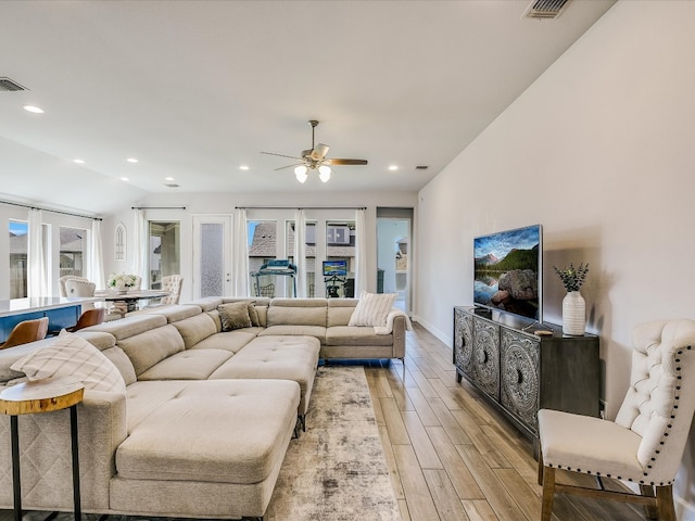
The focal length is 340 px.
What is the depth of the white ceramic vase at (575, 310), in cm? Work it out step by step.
Endpoints: (574, 290), (574, 336)
True span ≈ 28.9 cm
Span in pixels = 336 - 290 = 46 px
Depth = focal length · true span / span in pixels = 340 · 28.9 / 46 = 213.6 cm
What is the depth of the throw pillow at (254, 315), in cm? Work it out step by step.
Endpoints: (251, 301), (258, 327)
True span ≈ 35.5 cm
Span in pixels = √((258 - 251)² + (327 - 301)²) = 27 px
Depth = focal length · true span / span in pixels = 340 · 35.5 / 27 = 447.0 cm
